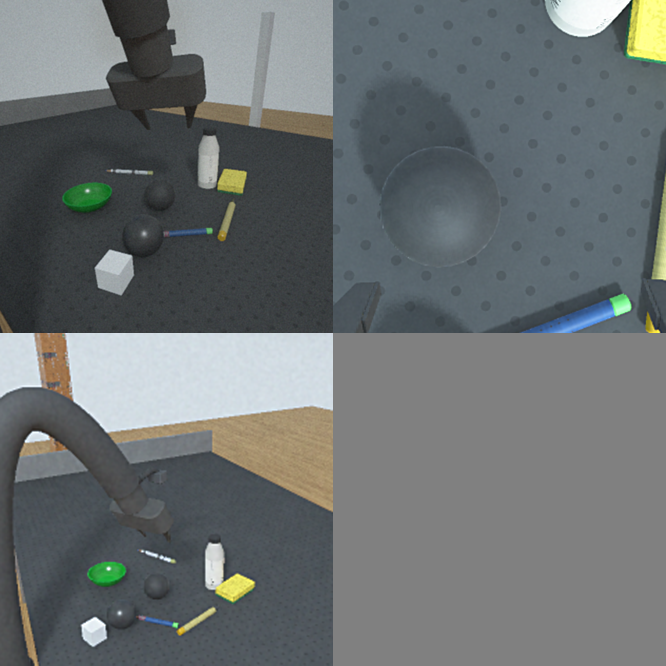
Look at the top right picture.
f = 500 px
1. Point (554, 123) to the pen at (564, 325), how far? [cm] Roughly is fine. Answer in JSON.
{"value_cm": 12}
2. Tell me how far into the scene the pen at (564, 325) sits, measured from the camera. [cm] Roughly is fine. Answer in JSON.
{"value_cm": 30}
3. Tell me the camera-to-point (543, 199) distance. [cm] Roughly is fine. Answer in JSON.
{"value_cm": 31}
